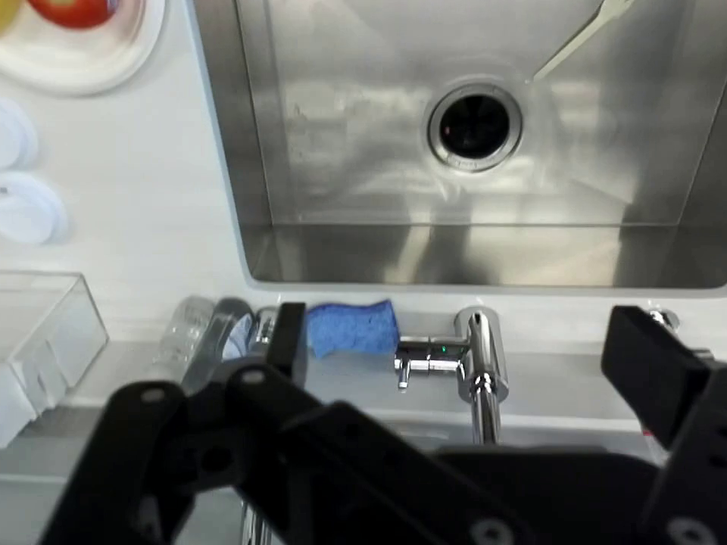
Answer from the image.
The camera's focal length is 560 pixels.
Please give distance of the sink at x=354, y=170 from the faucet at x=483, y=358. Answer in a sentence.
My estimate is 310mm.
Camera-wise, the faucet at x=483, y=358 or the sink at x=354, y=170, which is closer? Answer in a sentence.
It looks like the faucet is nearer.
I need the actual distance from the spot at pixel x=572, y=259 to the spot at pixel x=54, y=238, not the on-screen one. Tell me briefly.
Somewhere around 631mm.
